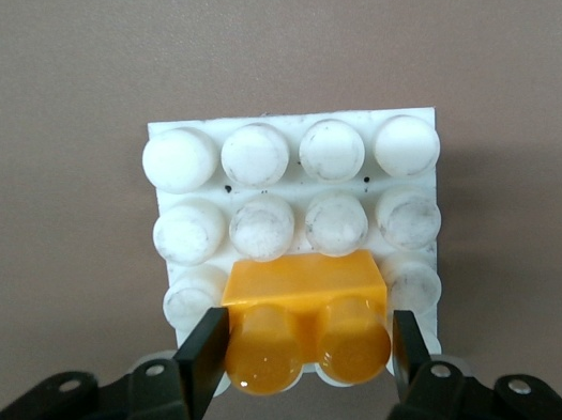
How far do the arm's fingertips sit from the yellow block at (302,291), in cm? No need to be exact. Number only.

2

